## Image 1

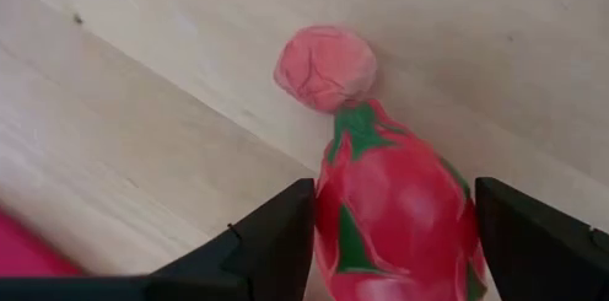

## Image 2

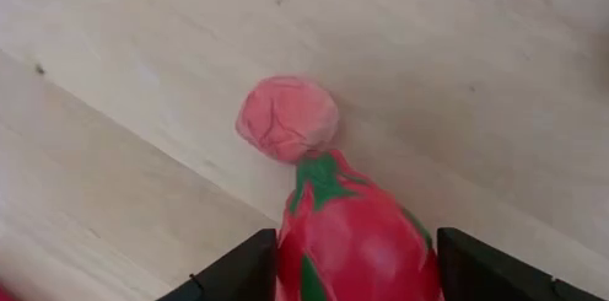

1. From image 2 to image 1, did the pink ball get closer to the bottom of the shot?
no
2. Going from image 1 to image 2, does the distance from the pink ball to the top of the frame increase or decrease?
increase
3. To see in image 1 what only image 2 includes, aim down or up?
up
